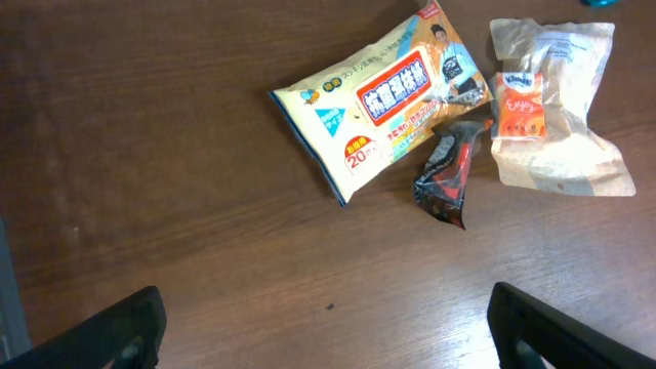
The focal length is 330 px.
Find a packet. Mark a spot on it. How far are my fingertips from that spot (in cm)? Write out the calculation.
Where the fingertips would meet: at (325, 302), depth ≈ 9.5 cm
Packet: at (363, 109), depth ≈ 33.6 cm
Forward = object depth − fingertip depth = 33.6 − 9.5 = 24.1 cm
Right of the fingertips ≈ 3.6 cm
Down from the fingertips ≈ -11.0 cm
Straight-line distance = √(forward² + right² + down²) = √(24.1² + 3.6² + (-11.0)²) = 26.7 cm
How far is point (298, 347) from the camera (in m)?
0.341
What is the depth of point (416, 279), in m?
0.369
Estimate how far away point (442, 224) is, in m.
0.379
